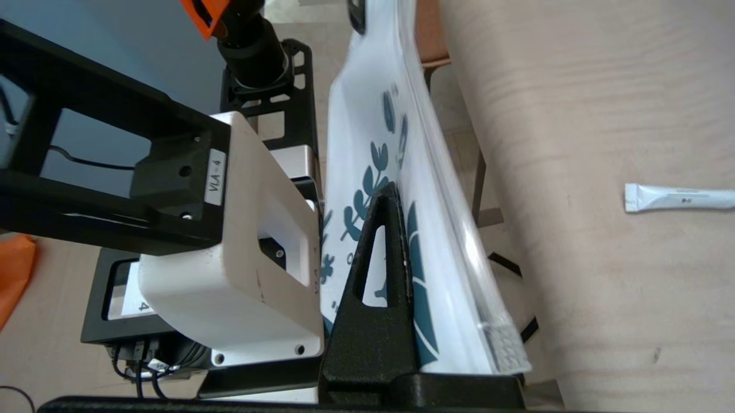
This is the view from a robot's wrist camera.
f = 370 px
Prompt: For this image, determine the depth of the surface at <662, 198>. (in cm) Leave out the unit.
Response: 24.9

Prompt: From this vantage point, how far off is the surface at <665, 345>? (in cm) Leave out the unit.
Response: 22.2

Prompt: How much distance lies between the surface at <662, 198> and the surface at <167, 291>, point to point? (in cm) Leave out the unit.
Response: 33.2

